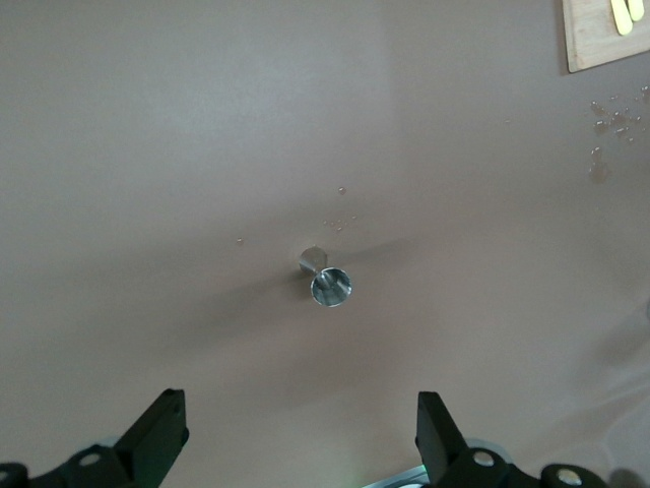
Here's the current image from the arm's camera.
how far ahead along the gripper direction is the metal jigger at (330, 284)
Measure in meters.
About 0.310 meters
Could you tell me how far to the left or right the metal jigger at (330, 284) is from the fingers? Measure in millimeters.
12 millimeters right
